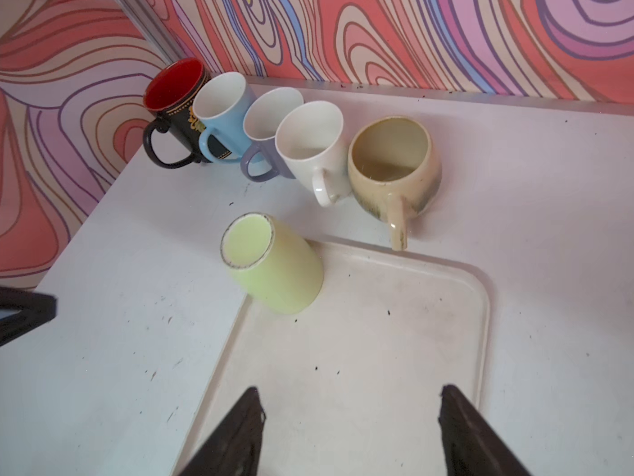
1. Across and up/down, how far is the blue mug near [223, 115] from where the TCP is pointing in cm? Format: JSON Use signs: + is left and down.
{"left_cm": 15.4, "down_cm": -3.5}
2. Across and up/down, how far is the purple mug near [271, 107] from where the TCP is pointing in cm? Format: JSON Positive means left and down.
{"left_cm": 9.7, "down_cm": -4.0}
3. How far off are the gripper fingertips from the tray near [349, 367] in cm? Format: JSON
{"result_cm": 23.2}
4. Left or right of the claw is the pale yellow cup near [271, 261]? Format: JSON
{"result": "left"}
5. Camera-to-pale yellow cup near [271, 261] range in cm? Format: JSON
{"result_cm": 28.0}
